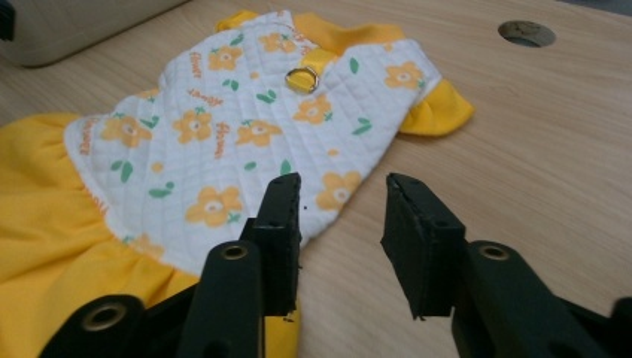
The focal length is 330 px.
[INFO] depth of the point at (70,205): 18.0 cm
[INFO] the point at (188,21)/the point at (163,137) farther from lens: the point at (188,21)
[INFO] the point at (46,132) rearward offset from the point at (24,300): 5.2 cm
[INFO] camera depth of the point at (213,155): 19.7 cm
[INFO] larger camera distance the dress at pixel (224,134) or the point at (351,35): the point at (351,35)
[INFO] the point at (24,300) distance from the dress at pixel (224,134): 12.9 cm
